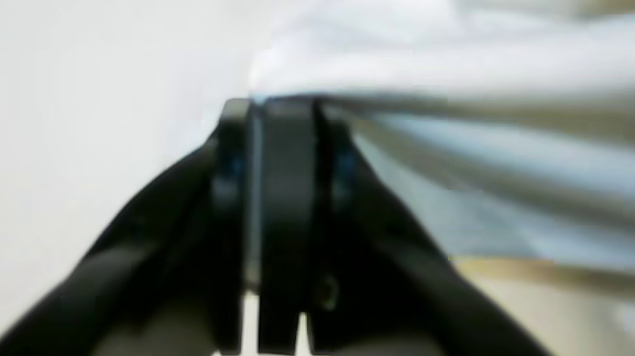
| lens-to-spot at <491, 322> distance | 7.2 cm |
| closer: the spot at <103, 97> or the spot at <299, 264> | the spot at <299, 264> |
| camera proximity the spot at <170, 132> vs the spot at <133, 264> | the spot at <133, 264> |
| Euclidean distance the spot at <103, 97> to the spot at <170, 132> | 3.9 cm |
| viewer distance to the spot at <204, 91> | 24.6 cm |
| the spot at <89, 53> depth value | 26.7 cm |
